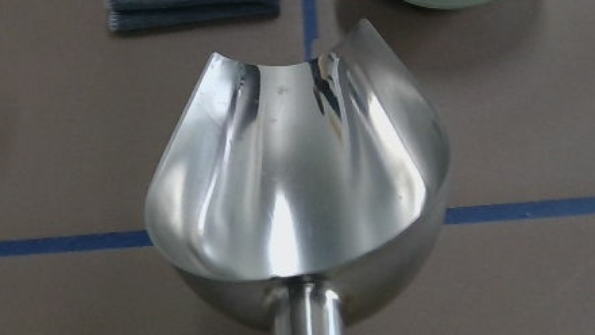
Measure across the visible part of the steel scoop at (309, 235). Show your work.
Real span ~ 8.8 cm
Endpoints: (154, 177), (414, 274)
Span in the image = sqrt((414 - 154)**2 + (274 - 177)**2) = 278 px
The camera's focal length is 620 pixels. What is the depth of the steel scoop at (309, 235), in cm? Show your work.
Distance = focal length * real span / span in the image = 620 * 8.8 / 278 = 19.6 cm
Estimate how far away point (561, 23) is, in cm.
40.6
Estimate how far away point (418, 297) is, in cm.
33.6
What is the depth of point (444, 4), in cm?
39.0
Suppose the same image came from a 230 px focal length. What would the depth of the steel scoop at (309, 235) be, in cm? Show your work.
Distance = focal length * real span / span in the image = 230 * 8.8 / 278 = 7.3 cm
